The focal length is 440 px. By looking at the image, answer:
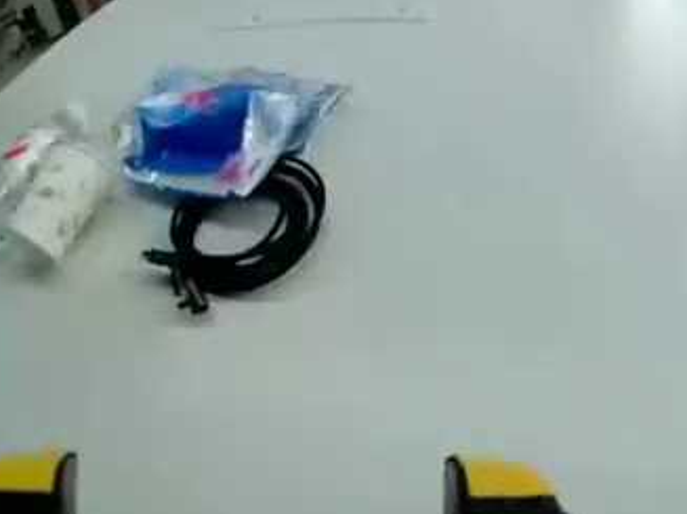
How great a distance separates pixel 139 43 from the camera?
1.876 feet

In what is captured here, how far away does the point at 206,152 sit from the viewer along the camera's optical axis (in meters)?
0.312

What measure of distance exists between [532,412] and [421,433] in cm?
5.9

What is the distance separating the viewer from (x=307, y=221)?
0.283 meters

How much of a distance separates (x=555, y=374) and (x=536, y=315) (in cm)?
3.6

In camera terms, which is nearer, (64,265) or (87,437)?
(87,437)

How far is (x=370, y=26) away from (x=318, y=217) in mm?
339

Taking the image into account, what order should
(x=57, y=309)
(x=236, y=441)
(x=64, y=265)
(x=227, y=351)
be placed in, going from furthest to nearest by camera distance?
(x=64, y=265), (x=57, y=309), (x=227, y=351), (x=236, y=441)

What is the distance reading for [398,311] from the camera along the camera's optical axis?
24.2 centimetres

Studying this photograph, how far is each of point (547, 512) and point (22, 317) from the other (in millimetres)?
338

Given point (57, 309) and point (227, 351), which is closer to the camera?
point (227, 351)

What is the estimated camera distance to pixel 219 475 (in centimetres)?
19.1

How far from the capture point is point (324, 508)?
0.588 feet

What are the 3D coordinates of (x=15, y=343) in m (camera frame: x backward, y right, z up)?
(-0.248, -0.232, -0.063)

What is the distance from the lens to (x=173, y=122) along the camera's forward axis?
318 millimetres

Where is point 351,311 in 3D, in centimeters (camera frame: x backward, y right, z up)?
(-24.4, 0.5, -3.0)

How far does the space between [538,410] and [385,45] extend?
396mm

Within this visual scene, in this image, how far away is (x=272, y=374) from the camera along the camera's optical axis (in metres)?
0.224

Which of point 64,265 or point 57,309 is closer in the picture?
point 57,309

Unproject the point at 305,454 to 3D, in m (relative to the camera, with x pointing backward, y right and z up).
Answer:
(-0.196, -0.015, -0.095)

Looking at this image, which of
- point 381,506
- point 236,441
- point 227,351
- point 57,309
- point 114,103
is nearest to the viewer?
point 381,506

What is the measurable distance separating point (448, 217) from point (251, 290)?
13.4 centimetres

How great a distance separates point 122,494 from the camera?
0.184m
